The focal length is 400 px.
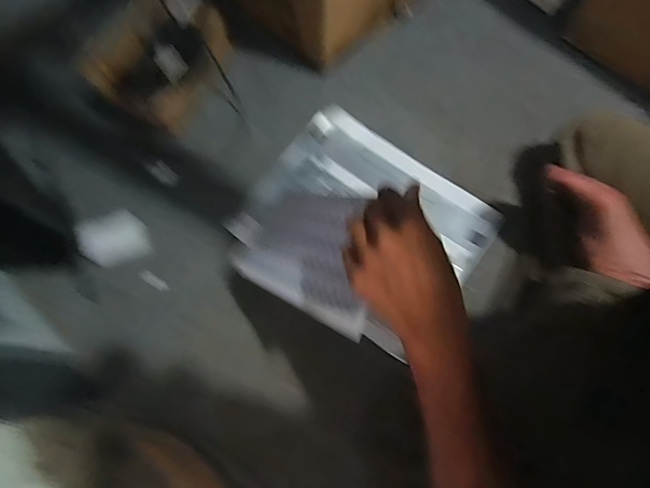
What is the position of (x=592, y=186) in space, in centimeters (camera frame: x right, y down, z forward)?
(33.0, -7.1, 50.1)

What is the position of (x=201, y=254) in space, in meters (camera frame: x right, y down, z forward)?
(-0.195, 0.017, 0.618)

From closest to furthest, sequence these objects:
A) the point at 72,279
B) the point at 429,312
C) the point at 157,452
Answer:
the point at 429,312 → the point at 157,452 → the point at 72,279

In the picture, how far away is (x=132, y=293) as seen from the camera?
590 mm

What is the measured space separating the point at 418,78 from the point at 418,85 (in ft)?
0.04

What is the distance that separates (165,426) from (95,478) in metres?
0.11

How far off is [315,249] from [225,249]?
0.24m

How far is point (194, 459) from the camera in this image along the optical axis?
527 millimetres

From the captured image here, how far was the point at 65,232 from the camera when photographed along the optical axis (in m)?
0.61

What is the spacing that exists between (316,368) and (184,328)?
0.660 ft

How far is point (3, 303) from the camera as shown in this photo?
19.48 inches

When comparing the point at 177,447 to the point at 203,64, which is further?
the point at 203,64

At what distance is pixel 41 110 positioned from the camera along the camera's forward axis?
0.67 metres

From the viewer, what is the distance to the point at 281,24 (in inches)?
27.52

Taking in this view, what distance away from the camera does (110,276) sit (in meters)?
0.60

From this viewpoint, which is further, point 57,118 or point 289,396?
point 57,118

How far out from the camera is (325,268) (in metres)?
0.41

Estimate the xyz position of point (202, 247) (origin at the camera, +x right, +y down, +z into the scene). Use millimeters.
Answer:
(-195, 6, 623)

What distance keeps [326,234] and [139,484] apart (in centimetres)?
43.0

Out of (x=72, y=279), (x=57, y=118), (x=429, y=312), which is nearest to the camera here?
(x=429, y=312)

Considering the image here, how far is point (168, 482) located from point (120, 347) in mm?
196

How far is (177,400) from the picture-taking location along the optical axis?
54.2cm
